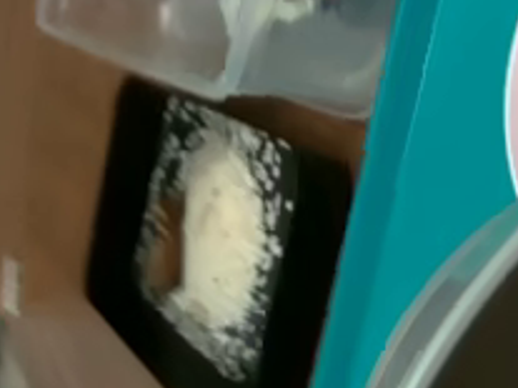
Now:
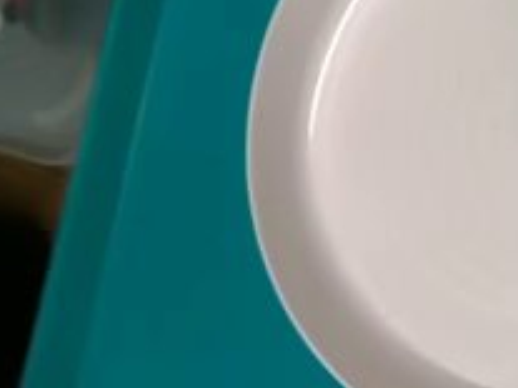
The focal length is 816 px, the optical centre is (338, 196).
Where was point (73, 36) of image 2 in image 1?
[370, 16]
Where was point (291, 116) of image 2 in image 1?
out of view
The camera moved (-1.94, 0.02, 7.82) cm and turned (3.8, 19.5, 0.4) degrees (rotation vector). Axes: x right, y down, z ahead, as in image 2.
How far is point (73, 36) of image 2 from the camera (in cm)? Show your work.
In image 1: (370, 16)
Lens distortion: small
Without the rotation = (370, 16) rotated by (-3.8, -19.5, -0.4) degrees = (85, 66)
Parallax in y = 66 − 36 = 30 px
Pixels from centre = 66 − 196 = -130 px
Depth = (focal length × move down − pixels from centre × move ahead) / parallax = (816 × 0.02 − (-130) × 7.82) / 30 = (16.32 − (-1016.6)) / 30 = 1032.92 / 30 = 34.4 cm
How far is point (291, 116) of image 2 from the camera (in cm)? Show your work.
In image 1: out of view, so can't triangulate
Depth by eye ≈ 26.7 cm
